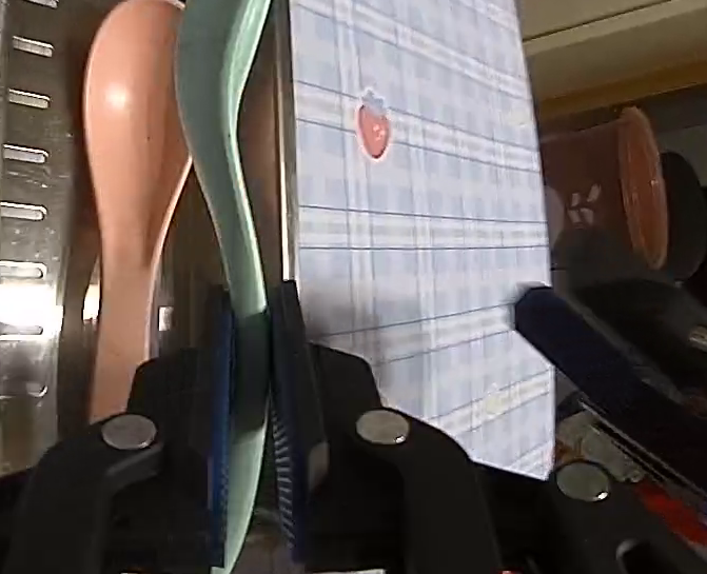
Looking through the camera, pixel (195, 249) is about 19 cm away.
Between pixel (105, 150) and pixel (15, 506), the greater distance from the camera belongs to pixel (105, 150).
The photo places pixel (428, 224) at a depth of 32 cm.
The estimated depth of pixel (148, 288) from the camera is 18 cm.
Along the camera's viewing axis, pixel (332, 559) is 8 cm out.
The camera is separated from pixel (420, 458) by 8 cm.
